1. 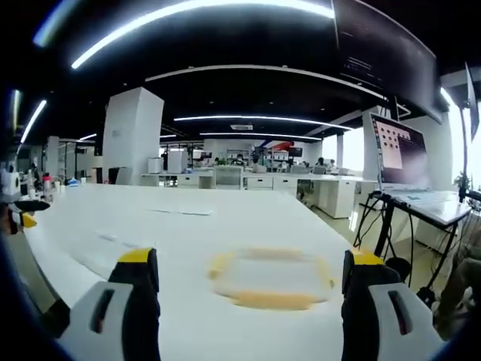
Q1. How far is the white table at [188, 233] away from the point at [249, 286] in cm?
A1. Approximately 27.4 cm

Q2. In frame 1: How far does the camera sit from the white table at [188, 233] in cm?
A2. Approximately 44.9 cm

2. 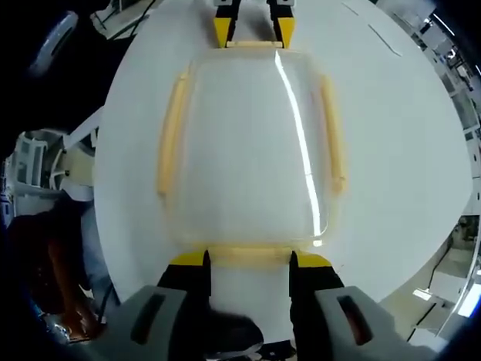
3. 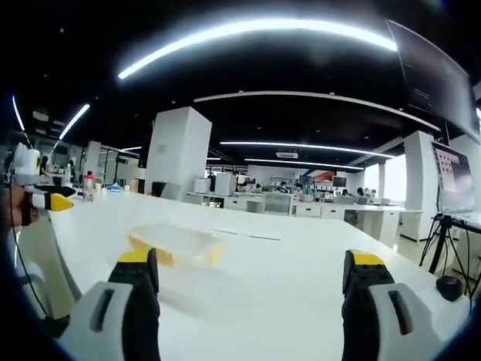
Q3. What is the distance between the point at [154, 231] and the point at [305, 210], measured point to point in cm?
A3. Approximately 235.0 cm

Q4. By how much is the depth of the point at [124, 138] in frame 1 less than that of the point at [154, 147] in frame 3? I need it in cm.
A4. 69.6 cm

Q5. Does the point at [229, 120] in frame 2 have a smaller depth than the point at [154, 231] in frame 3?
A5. Yes

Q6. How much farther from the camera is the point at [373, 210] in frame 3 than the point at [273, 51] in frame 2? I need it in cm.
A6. 189.8 cm

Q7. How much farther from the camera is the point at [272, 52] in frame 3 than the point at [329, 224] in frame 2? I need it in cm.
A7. 159.3 cm

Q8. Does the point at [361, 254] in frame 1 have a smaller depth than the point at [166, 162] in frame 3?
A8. Yes

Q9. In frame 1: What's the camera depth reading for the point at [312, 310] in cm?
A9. Approximately 16.2 cm

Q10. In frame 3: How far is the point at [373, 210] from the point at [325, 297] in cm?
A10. Approximately 278.0 cm

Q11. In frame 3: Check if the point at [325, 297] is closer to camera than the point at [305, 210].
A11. Yes

